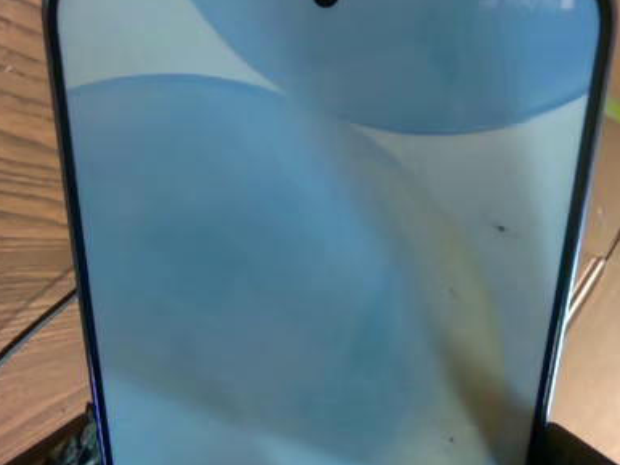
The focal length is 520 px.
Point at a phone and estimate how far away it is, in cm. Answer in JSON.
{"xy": [326, 124], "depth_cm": 7.5}
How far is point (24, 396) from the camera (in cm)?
28.8
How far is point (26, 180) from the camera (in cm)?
20.7
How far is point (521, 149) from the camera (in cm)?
7.5
